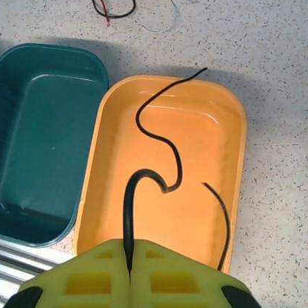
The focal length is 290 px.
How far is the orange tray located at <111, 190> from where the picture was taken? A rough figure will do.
about 37 centimeters
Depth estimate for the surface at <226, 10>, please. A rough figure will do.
about 40 centimeters
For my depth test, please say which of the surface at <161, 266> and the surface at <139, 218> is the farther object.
the surface at <139, 218>
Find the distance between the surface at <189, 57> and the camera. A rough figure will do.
about 40 centimeters
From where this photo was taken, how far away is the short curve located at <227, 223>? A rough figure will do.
about 32 centimeters
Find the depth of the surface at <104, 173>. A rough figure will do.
about 36 centimeters
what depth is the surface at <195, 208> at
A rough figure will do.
about 36 centimeters
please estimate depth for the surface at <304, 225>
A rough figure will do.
about 35 centimeters
